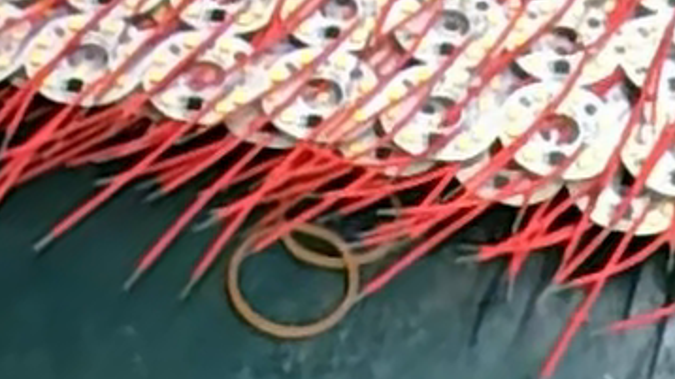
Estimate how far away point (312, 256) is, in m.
0.34
